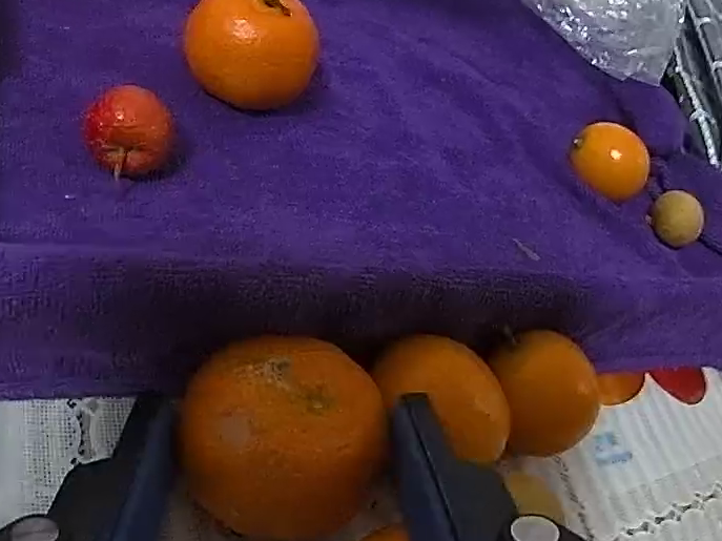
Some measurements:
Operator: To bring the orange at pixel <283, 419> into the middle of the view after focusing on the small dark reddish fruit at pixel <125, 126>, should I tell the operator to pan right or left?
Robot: right
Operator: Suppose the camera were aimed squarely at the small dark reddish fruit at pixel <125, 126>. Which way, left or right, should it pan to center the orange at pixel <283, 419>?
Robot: right
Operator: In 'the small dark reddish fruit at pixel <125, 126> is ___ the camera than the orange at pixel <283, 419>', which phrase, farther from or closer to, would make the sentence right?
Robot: farther from
